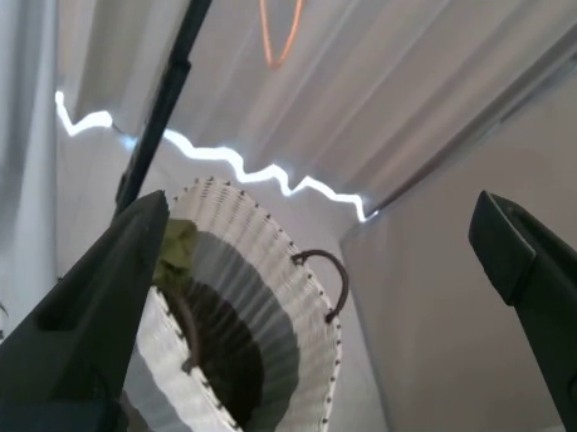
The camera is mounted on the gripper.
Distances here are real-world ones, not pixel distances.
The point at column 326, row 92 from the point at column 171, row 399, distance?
1.036 m
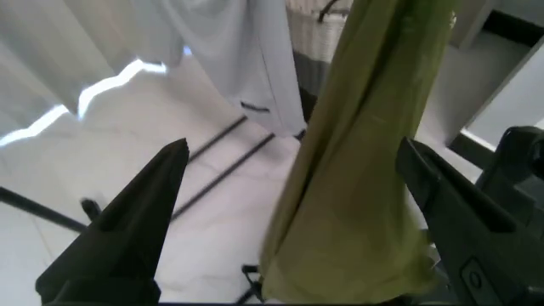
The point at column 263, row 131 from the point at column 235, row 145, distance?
0.122 m
